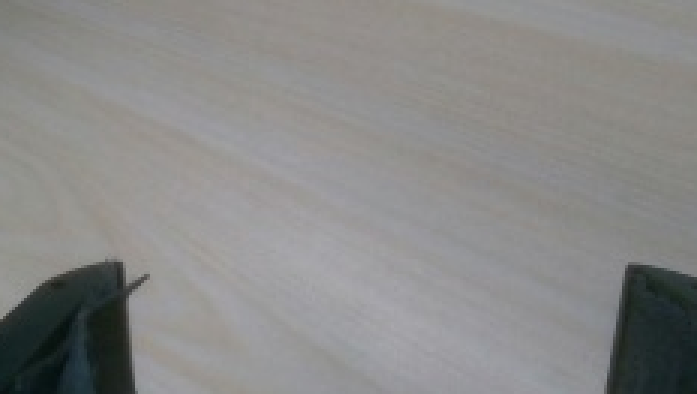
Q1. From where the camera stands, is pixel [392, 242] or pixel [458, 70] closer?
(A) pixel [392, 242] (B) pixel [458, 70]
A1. (A)

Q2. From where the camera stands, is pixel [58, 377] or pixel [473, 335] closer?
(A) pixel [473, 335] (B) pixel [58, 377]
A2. (B)

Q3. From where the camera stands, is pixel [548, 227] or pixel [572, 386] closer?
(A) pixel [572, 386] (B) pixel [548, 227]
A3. (A)

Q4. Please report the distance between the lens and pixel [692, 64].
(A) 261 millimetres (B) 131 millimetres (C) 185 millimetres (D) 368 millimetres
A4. (C)

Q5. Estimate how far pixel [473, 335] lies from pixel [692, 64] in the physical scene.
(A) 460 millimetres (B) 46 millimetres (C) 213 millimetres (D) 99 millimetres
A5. (D)

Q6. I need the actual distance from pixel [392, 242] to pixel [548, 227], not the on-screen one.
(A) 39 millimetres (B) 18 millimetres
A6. (A)

